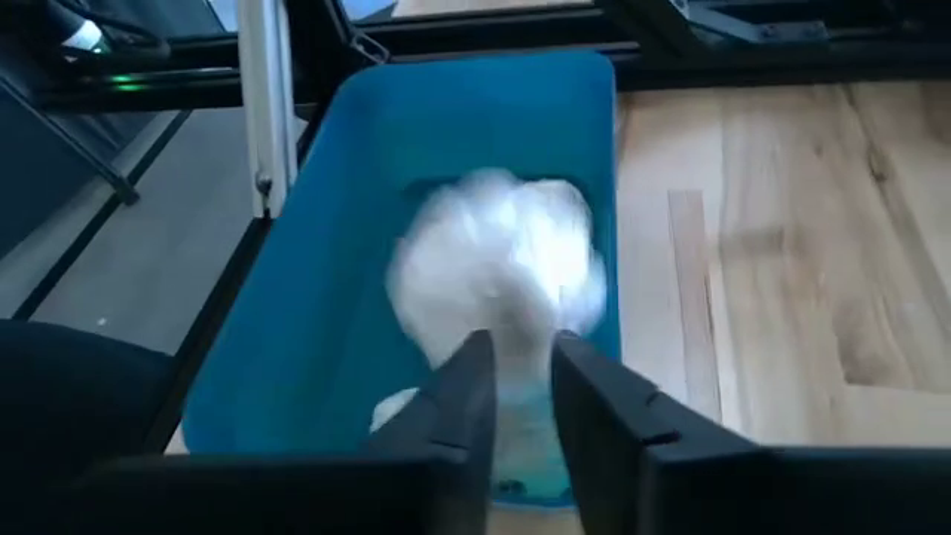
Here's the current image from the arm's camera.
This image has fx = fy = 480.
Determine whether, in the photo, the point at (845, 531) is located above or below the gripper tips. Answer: Below.
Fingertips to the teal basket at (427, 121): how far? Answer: 169mm.
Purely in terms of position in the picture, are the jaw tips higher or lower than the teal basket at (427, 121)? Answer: Lower.
